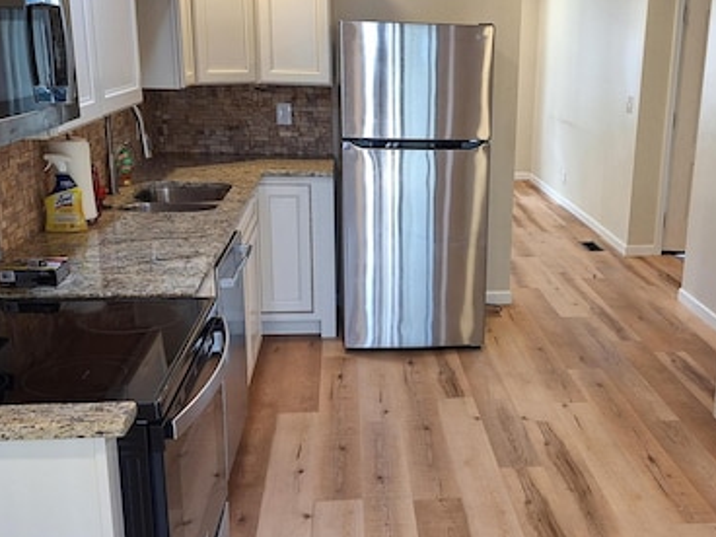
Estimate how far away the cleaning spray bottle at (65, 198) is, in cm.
305.1
